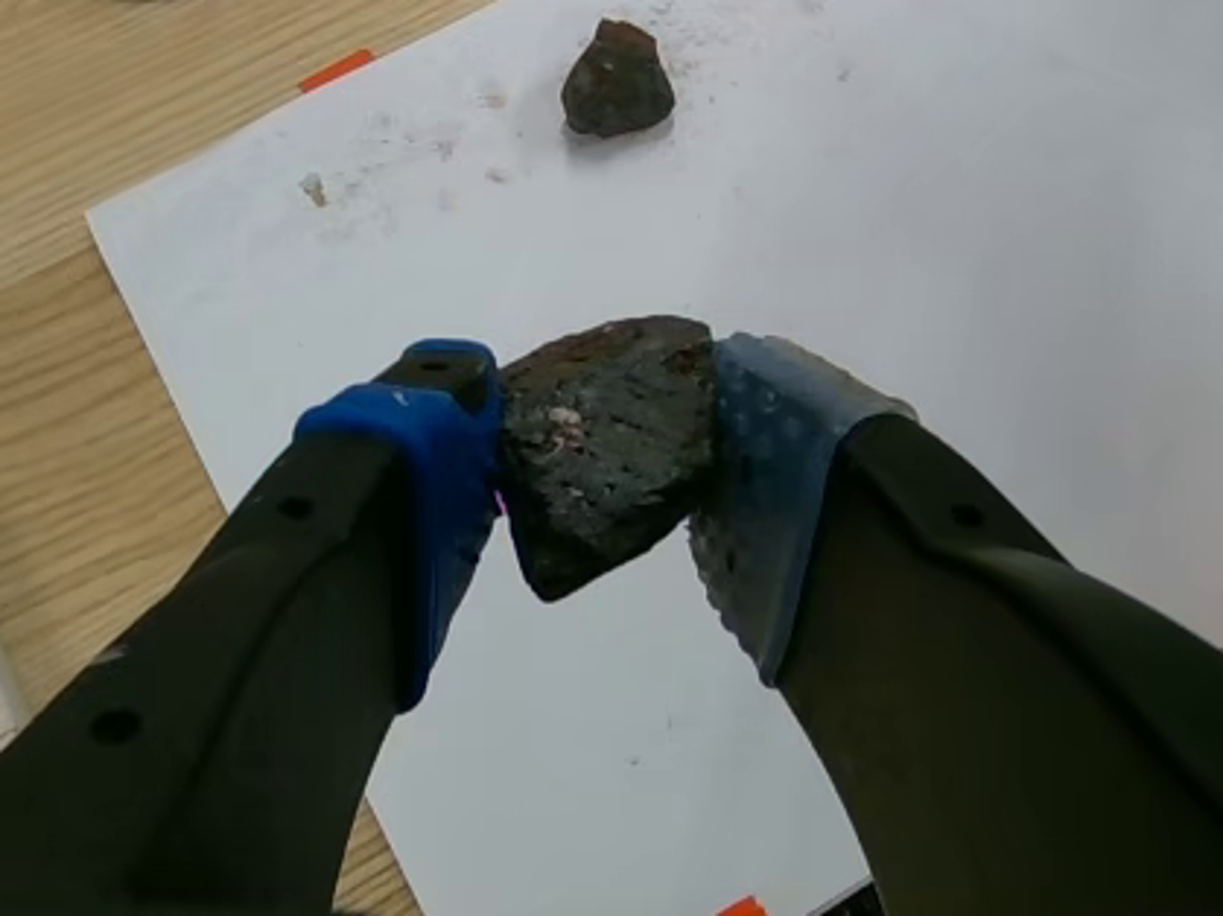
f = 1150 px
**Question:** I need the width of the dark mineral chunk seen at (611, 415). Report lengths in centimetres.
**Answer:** 2.3 centimetres.

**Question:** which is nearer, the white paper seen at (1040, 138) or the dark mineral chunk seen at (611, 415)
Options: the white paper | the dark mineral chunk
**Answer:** the dark mineral chunk

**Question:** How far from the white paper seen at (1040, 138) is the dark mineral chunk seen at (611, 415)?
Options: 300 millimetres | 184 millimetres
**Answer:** 184 millimetres

